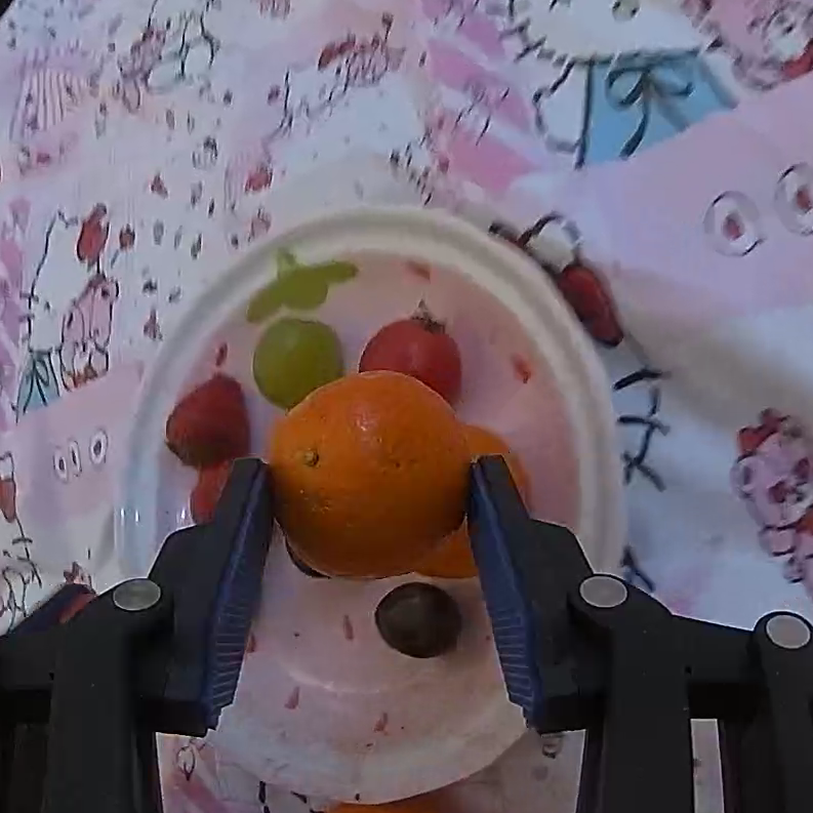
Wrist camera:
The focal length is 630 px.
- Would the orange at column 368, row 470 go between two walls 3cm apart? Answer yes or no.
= no
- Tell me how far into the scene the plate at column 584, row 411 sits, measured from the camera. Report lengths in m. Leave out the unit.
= 0.156
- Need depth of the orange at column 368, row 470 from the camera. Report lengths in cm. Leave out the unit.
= 11.3
